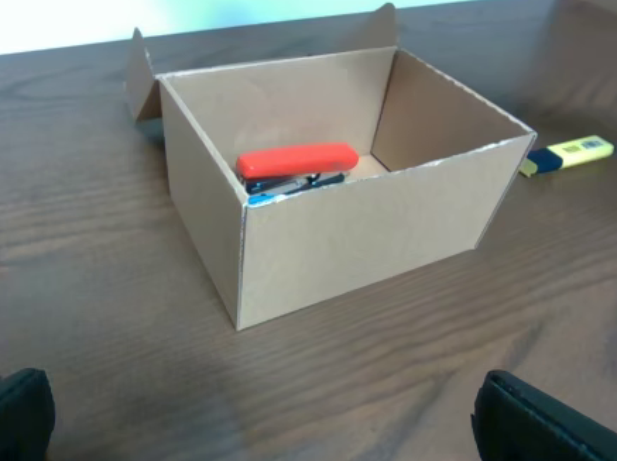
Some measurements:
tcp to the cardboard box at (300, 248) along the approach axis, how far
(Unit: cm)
14.2 centimetres
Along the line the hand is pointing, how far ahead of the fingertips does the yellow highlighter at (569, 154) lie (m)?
0.334 metres
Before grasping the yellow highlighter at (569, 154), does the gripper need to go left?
no
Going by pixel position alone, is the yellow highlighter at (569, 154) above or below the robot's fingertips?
above
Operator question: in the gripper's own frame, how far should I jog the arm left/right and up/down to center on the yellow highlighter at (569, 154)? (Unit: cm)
right: 28.3 centimetres; down: 4.5 centimetres
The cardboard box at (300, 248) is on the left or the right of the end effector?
right
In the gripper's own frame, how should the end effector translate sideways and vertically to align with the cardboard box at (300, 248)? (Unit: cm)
right: 2.1 centimetres; down: 4.1 centimetres
